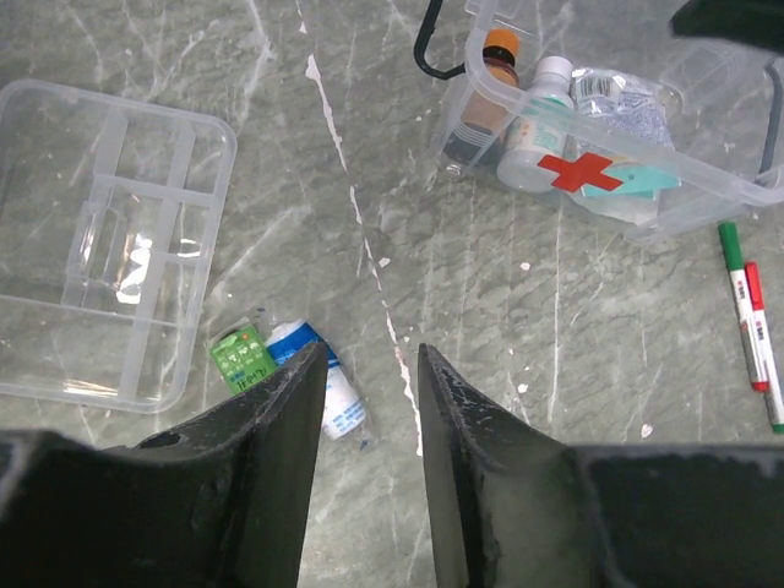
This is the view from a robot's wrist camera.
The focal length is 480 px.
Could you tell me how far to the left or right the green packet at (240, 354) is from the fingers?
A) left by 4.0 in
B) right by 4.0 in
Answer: A
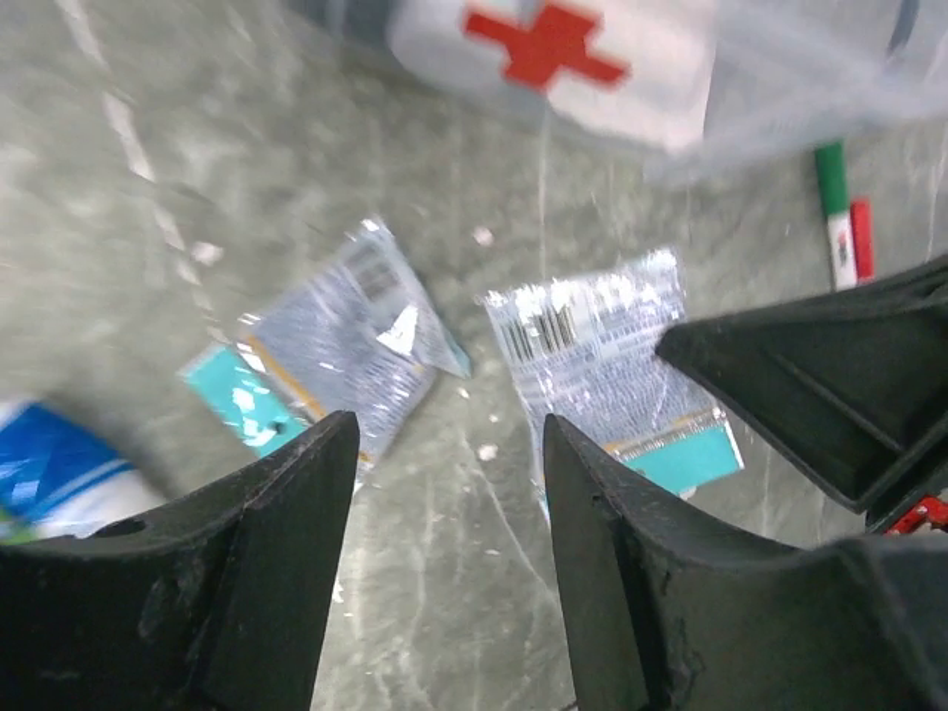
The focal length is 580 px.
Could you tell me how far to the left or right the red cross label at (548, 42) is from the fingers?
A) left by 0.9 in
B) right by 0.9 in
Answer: B
